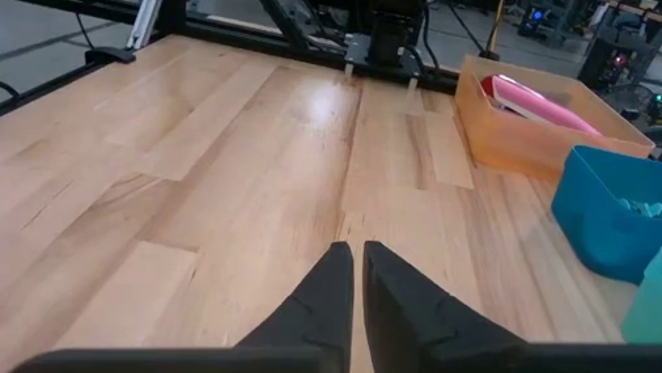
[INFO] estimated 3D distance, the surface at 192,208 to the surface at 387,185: 18.9 centimeters
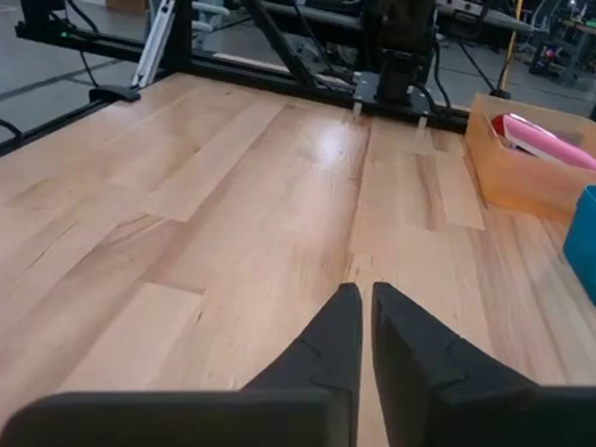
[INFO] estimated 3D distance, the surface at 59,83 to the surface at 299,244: 327.0 centimeters
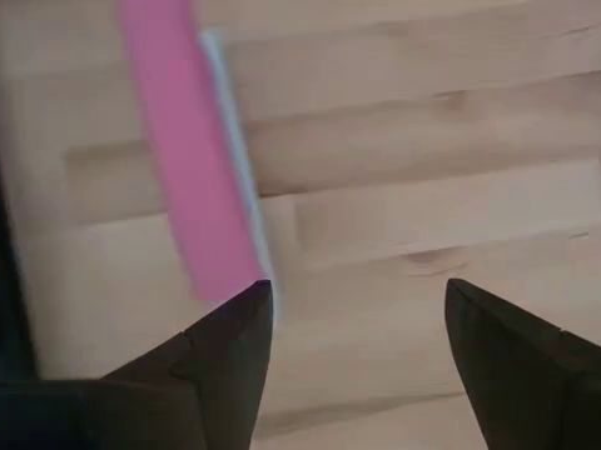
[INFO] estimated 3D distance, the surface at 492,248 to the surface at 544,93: 10.0 centimeters
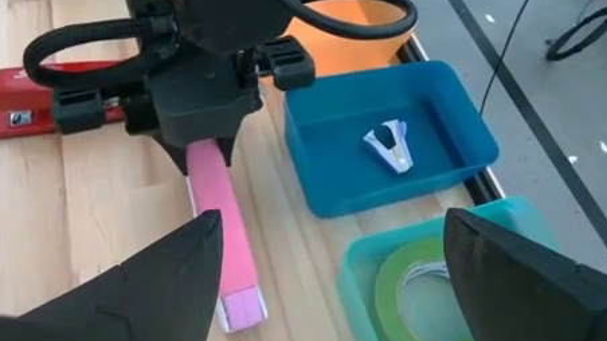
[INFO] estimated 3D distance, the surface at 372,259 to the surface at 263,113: 19.2 centimeters
